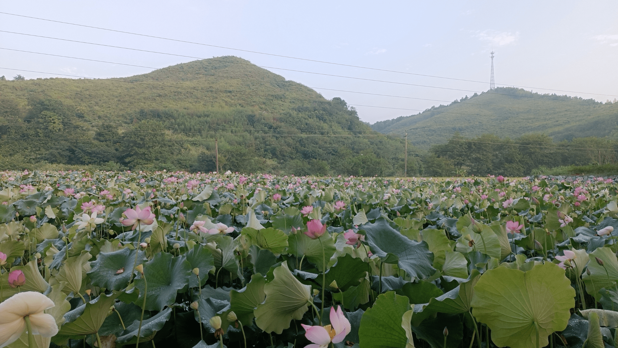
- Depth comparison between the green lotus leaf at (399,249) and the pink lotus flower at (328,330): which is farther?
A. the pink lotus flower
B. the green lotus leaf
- B
